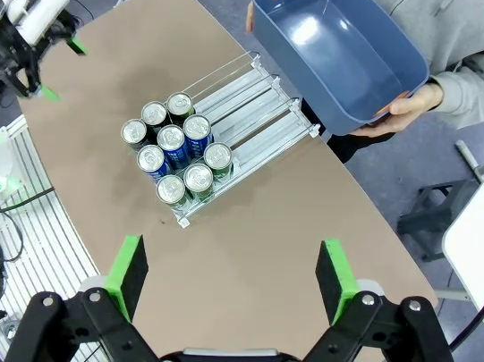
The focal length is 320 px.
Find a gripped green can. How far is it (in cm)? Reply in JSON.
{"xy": [218, 155], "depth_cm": 57.9}
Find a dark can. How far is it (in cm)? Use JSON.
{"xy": [196, 125], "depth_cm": 59.9}
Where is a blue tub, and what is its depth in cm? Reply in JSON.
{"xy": [349, 60], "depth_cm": 54.0}
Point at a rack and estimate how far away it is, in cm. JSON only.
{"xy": [254, 116], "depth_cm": 74.9}
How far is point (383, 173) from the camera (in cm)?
164.3
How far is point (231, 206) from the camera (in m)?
0.692
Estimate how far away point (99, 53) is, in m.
0.820
